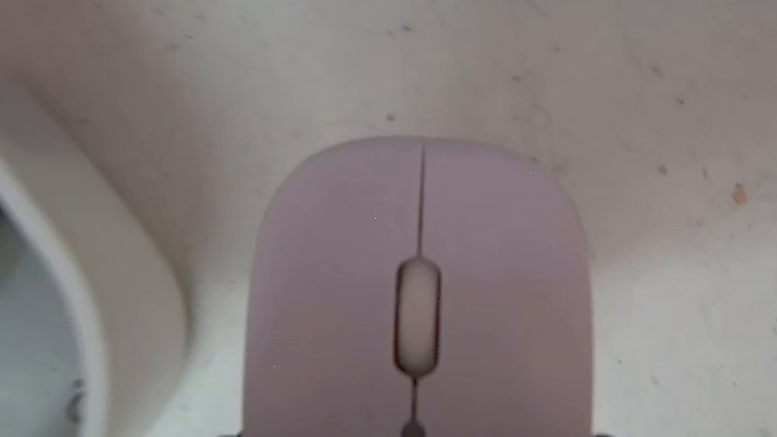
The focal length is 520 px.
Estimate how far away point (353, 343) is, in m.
0.08
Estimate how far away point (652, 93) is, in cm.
17.7
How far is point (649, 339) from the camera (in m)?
0.17
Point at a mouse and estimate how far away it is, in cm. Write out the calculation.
Location: (420, 309)
Edge pixels: (244, 388), (592, 388)
Size in pixels = 592 - 244 = 348 px
Physical size ≈ 5.4 cm
Distance = focal length × physical size / size in pixels = 520 × 5.4 / 348 = 8.1 cm
